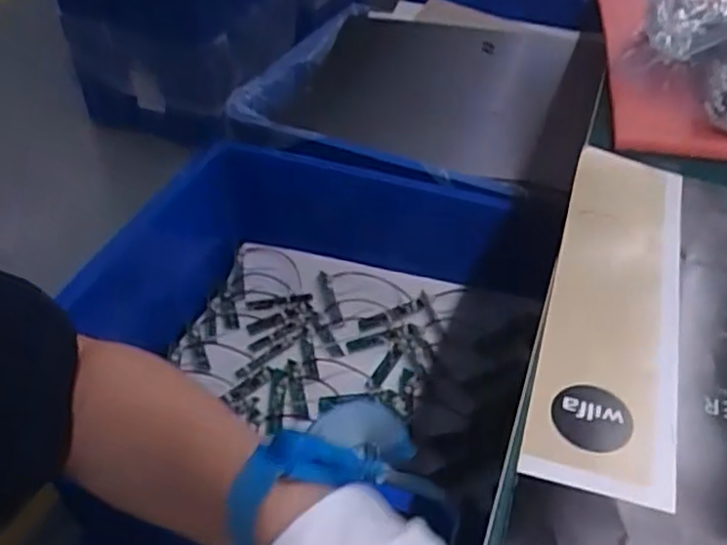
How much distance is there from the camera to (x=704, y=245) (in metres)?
0.468

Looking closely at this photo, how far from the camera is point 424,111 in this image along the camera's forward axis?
3.378ft

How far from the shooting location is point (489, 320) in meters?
0.833

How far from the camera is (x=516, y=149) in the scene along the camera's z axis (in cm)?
103.8

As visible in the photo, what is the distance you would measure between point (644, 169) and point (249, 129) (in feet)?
1.819

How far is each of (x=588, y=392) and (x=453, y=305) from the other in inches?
20.25

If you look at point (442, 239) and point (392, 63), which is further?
point (392, 63)

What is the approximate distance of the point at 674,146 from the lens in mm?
545

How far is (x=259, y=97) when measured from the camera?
1.007 m

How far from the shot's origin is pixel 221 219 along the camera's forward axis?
962 millimetres

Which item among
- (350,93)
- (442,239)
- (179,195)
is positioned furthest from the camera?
(350,93)

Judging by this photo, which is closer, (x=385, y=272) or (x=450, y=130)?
(x=385, y=272)

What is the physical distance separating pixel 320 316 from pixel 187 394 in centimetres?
58.6

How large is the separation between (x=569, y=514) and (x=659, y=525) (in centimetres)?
4.0

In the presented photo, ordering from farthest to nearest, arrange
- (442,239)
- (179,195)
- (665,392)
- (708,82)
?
(179,195) → (442,239) → (708,82) → (665,392)

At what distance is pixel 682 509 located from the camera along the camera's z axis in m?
0.306

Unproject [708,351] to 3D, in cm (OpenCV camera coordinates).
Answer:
(19.9, 4.5, 38.6)

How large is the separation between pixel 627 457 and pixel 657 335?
0.313 feet

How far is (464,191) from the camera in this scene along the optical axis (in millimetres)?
824

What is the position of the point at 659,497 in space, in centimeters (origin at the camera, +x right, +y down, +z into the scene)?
(13.8, 10.6, 31.2)

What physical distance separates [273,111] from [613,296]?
27.18 inches

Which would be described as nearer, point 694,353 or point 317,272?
point 694,353

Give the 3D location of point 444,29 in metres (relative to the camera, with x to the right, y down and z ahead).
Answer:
(0.136, -0.401, 1.178)
